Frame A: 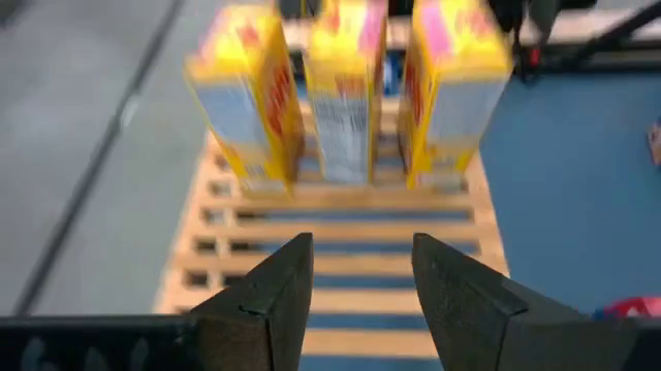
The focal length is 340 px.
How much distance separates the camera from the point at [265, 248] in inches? 10.3
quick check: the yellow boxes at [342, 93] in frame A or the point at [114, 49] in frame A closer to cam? yellow boxes at [342, 93] in frame A
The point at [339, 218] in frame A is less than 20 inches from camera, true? yes
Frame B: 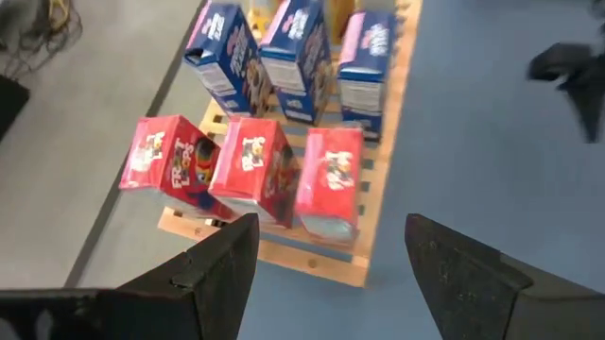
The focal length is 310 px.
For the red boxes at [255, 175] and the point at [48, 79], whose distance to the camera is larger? point at [48, 79]
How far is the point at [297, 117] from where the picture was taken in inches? 14.7
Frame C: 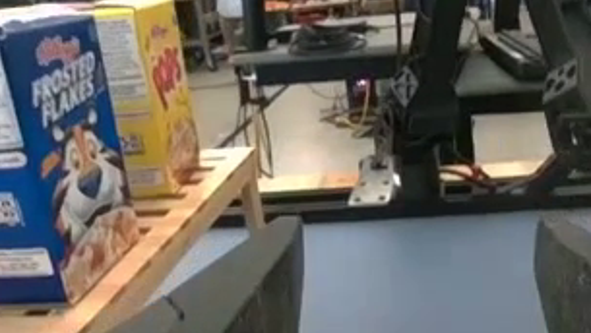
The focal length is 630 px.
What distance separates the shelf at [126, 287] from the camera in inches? 12.1
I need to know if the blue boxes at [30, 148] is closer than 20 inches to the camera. yes
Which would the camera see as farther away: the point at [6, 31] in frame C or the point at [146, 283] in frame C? point at [146, 283] in frame C
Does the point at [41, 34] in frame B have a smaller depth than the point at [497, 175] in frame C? no
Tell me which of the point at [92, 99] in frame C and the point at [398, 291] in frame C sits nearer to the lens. point at [92, 99] in frame C
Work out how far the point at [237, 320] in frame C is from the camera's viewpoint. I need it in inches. 2.8
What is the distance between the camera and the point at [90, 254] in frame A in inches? 53.4
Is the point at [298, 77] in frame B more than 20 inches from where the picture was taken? no
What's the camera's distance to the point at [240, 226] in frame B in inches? 3.6
